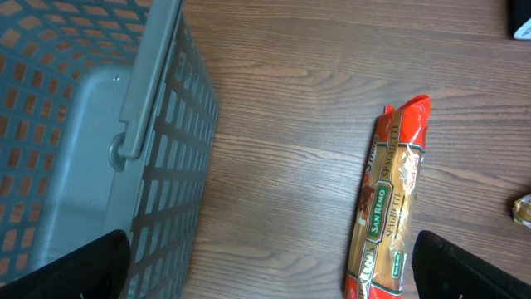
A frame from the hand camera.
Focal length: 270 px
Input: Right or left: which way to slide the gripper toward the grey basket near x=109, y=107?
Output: Left
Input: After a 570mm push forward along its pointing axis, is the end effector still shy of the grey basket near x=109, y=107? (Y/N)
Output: N
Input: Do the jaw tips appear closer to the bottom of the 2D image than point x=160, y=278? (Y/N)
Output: N
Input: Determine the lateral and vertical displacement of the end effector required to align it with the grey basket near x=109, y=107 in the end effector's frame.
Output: 261mm left and 59mm down
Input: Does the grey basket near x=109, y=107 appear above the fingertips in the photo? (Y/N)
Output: Y
